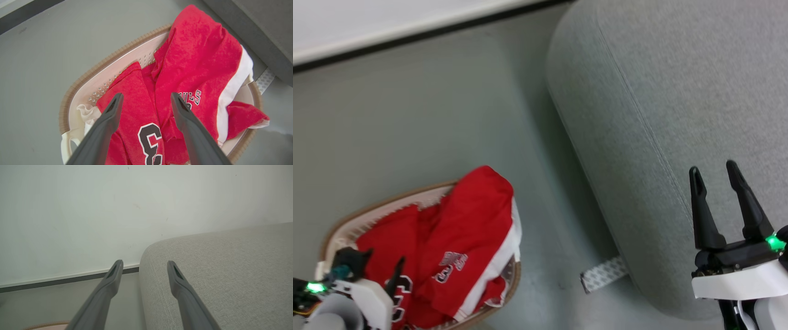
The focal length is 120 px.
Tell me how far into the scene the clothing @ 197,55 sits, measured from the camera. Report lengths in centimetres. Roughly 21.7 cm from the viewpoint.
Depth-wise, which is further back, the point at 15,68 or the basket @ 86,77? I'd go with the point at 15,68.
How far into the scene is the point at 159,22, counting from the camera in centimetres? About 41.1 cm from the camera.
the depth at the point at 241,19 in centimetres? 32.6 cm, roughly.
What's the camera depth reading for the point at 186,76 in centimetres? I'd say 22.9 cm.
